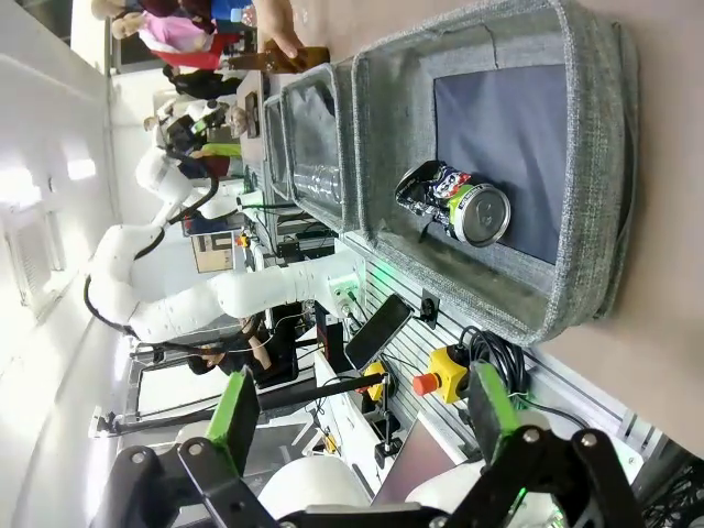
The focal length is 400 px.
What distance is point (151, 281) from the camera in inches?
210.14

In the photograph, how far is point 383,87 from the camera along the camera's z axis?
42.4 centimetres

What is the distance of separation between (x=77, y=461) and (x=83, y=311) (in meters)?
1.47

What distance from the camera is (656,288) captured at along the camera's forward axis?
21.8 centimetres

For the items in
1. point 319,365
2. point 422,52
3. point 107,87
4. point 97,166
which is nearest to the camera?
point 422,52

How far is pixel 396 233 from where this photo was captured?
0.47m

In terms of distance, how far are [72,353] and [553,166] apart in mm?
3545

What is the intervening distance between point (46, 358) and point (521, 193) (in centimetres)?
311.2

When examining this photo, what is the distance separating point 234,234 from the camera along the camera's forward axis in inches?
126.57

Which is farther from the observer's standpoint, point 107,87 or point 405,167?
point 107,87

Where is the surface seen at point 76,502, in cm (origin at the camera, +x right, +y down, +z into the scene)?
(-192.3, 160.1, 195.5)

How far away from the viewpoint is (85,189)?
3664mm

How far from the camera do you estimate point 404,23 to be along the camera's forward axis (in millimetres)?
441

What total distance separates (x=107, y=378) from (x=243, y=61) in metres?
3.77

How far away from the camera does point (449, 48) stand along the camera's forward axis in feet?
1.15

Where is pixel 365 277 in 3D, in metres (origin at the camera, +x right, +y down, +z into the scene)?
(0.036, 0.015, 1.080)

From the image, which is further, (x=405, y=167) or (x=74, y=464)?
(x=74, y=464)

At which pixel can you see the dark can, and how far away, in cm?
(453, 202), 34.1 cm
